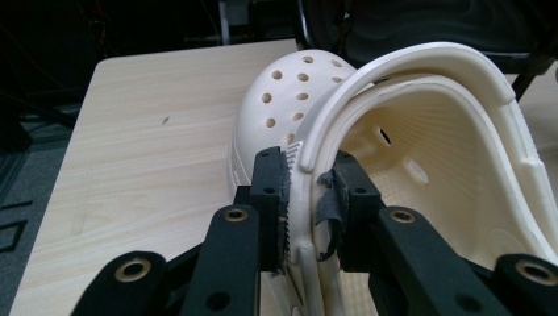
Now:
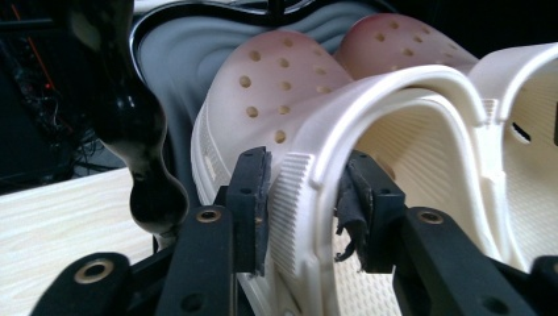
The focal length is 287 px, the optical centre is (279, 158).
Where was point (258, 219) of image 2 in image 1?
on the gripper
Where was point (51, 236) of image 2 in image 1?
[170, 80]
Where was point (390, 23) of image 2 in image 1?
out of view
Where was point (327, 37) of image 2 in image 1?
out of view
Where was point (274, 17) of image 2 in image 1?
out of view
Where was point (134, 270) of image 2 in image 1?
on the gripper
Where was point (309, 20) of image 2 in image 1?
out of view
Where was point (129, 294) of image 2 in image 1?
on the gripper
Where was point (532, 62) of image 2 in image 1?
out of view
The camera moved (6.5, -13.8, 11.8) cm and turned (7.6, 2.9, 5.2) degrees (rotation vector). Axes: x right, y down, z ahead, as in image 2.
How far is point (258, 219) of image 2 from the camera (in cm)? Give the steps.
In image 1: it moves with the camera, so can't triangulate
Depth by eye ≈ 7.7 cm
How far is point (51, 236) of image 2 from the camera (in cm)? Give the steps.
In image 1: (170, 80)
Lens distortion: small
With the camera's turn undone = (170, 80) rotated by (-7.6, -2.9, -5.2) degrees = (151, 129)
Parallax in y = 129 − 236 = -107 px
Pixels from centre = 129 − 158 = -29 px
Depth = (focal length × move down − pixels from centre × move ahead) / parallax = (287 × (-13.8) − (-29) × 11.8) / (-107) = (-3960.6 − (-342.2)) / (-107) = -3618.4 / (-107) = 33.8 cm
